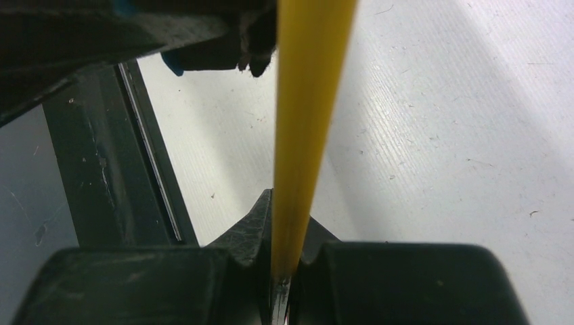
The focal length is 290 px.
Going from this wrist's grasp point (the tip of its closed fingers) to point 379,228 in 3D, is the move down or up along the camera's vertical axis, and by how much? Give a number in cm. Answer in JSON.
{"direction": "down", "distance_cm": 4.5}

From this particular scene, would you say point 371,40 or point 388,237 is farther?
point 371,40

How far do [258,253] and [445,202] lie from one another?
245 mm

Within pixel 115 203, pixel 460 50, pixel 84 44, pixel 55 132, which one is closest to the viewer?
pixel 84 44

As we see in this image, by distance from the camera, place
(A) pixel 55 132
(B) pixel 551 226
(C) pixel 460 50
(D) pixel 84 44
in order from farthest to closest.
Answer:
(A) pixel 55 132 → (C) pixel 460 50 → (B) pixel 551 226 → (D) pixel 84 44

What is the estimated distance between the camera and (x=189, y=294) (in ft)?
0.105

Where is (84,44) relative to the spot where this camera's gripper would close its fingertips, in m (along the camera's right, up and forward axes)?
(-0.031, 0.038, -0.100)

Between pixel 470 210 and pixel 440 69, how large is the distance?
0.134 m

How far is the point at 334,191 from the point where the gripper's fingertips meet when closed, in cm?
15.7

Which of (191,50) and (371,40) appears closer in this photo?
(191,50)

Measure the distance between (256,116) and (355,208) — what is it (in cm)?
14.5

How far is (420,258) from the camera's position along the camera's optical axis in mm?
33

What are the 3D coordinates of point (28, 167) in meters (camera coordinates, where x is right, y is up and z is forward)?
(-0.376, -0.008, 0.426)

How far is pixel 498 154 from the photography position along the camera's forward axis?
0.258 m

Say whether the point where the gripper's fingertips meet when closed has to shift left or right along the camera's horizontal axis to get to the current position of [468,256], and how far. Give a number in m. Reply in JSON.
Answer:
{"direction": "right", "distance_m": 0.024}

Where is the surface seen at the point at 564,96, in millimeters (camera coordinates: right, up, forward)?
(239, 56, 248)

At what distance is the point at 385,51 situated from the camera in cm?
29.5

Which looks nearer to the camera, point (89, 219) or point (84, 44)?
point (84, 44)

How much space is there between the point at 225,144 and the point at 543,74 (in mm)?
312

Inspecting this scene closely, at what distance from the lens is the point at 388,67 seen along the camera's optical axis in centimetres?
29.3

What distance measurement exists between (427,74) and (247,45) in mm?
268

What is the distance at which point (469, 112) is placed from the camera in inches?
10.55

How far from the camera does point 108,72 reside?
1.306 ft

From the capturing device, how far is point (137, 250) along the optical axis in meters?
0.034

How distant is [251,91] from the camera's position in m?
0.334

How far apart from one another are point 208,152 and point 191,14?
302 mm

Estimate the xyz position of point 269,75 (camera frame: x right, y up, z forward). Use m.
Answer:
(-0.017, 0.097, 0.329)
